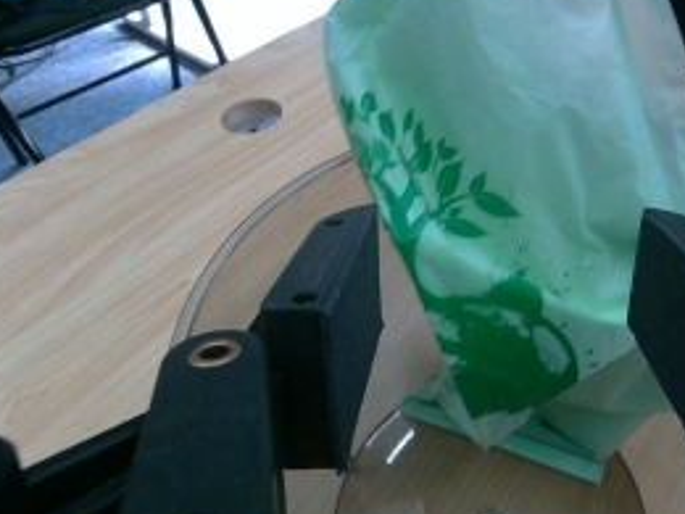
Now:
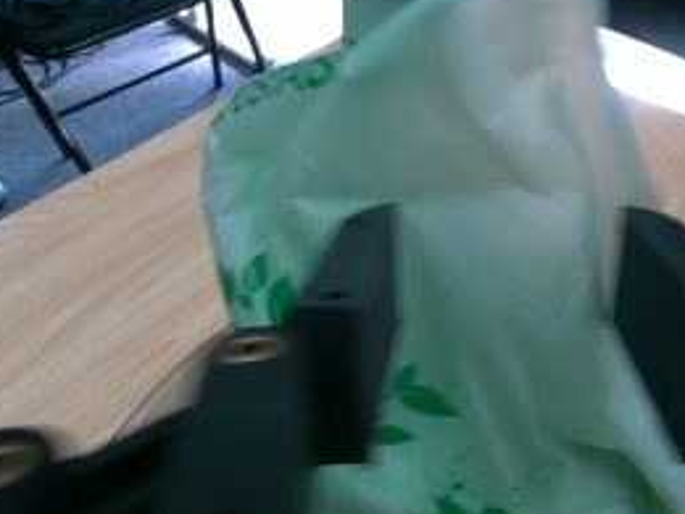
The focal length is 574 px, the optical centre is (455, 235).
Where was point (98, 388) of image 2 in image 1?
[118, 325]
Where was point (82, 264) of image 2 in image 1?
[87, 221]
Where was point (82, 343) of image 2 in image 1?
[97, 288]
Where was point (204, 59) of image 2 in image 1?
[161, 62]
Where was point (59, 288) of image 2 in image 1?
[66, 242]
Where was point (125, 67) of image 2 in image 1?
[77, 73]
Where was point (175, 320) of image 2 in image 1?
[186, 263]
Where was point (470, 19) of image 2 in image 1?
out of view
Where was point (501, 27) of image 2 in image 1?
out of view
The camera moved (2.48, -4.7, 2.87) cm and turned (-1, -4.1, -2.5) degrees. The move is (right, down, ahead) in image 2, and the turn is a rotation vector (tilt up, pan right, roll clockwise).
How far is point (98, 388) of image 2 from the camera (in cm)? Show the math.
Same point in image 1: (118, 325)
Lens distortion: small
Corrected for the turn = (118, 325) rotated by (1, 4.1, 2.5) degrees = (169, 298)
Shift in y = 298 - 388 = -90 px
Pixels from centre = 298 - 235 = 63 px
Depth = (focal length · move down - pixels from centre · move ahead) / shift = (574 · (-4.7) - 63 · 2.87) / (-90) = (-2697.8 - 180.81) / (-90) = -2878.61 / (-90) = 32.0 cm
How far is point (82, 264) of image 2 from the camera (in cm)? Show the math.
Same point in image 1: (87, 221)
Lens distortion: small
Corrected for the turn = (87, 221) rotated by (1, 4.1, 2.5) degrees = (143, 197)
Shift in y = 197 - 264 = -67 px
Pixels from centre = 197 - 235 = -38 px
Depth = (focal length · move down - pixels from centre · move ahead) / shift = (574 · (-4.7) - (-38) · 2.87) / (-67) = (-2697.8 - (-109.06)) / (-67) = -2588.74 / (-67) = 38.6 cm
